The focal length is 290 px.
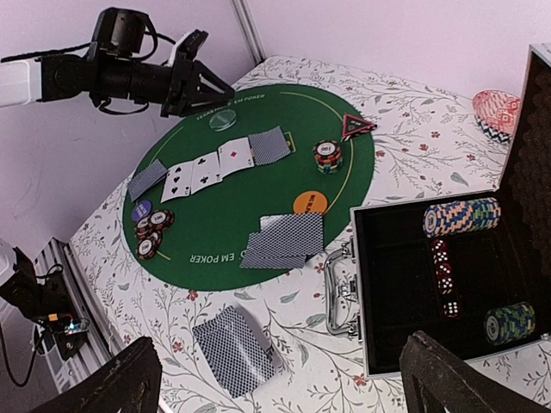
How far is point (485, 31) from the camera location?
34.3 cm

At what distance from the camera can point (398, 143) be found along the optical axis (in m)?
0.44

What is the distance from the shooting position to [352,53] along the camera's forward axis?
1.919 ft

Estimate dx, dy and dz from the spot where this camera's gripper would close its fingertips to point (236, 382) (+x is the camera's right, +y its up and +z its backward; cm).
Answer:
(-4.6, -14.4, -18.9)

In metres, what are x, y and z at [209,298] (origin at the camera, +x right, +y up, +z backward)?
(-0.090, -0.125, -0.374)

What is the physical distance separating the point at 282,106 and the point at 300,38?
8.78 inches

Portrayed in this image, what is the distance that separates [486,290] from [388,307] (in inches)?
4.77

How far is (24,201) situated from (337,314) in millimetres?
657

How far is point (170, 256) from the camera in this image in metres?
0.43

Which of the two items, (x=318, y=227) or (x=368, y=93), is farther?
(x=368, y=93)

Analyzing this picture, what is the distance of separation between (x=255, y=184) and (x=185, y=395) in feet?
1.07

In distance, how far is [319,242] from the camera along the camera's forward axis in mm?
376

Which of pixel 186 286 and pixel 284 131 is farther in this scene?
pixel 284 131

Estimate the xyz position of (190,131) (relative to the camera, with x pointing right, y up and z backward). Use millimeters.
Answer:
(-191, 164, -619)

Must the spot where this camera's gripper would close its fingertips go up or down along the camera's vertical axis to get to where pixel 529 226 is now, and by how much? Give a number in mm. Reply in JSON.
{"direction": "up", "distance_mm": 27}

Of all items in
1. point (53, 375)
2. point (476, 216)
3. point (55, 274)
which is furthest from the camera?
point (55, 274)

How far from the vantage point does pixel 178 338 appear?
0.35 meters

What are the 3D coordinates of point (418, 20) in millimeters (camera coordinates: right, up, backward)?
(258, 336, -418)

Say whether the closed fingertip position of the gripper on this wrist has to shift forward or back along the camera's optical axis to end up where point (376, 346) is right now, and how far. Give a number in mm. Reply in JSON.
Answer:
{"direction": "forward", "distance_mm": 170}

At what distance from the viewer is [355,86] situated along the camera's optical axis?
1.843 ft

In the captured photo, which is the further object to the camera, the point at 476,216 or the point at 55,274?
the point at 55,274

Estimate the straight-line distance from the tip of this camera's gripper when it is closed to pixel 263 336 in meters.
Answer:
0.26

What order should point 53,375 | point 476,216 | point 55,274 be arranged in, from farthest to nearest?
point 55,274
point 53,375
point 476,216

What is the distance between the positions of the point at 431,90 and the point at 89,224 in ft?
2.49

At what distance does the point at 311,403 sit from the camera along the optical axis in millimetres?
266

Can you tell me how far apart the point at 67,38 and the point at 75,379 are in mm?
620

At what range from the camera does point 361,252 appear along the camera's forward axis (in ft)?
1.04
